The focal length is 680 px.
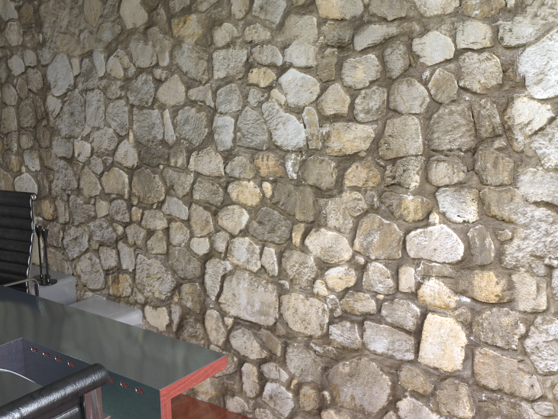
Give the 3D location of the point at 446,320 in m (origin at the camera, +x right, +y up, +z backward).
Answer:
(0.60, -0.39, -2.44)

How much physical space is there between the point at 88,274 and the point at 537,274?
7.78ft

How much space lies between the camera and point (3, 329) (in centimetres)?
223

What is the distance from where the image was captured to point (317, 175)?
2678 millimetres

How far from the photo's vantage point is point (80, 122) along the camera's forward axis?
349cm

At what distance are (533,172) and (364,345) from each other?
37.8 inches

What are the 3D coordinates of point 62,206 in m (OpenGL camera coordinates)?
(-1.19, 0.02, -3.71)

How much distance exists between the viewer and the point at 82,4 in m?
3.34

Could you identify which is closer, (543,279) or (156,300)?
(543,279)

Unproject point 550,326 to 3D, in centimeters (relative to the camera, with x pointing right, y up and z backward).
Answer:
(88, -37, -223)

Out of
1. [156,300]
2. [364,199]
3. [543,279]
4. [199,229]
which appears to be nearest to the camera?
[543,279]

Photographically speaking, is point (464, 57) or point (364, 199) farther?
point (364, 199)

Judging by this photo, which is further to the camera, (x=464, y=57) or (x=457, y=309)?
(x=457, y=309)

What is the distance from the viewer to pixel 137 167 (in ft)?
10.8

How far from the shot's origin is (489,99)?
222cm

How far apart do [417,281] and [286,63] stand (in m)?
0.98

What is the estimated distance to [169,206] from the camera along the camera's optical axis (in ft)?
10.5

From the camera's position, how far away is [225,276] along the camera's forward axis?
121 inches

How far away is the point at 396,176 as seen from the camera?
2.47 metres

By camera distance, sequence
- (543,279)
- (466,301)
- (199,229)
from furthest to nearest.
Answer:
(199,229) → (466,301) → (543,279)

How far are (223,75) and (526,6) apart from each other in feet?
4.21

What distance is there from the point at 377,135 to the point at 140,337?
3.61ft

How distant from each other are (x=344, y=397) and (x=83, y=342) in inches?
45.3
